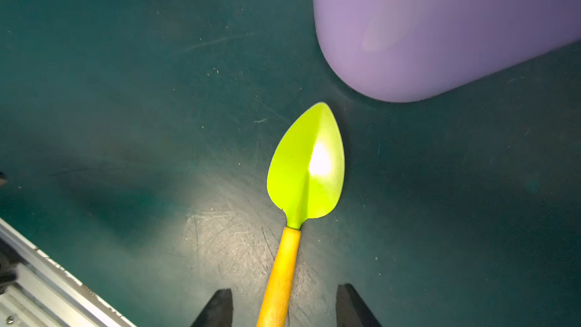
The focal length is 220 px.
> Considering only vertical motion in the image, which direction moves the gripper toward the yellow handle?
Down.
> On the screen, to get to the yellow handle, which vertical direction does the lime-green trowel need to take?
Down.
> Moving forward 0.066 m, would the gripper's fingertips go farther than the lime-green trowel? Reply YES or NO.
NO.
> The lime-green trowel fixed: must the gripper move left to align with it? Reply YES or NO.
NO.
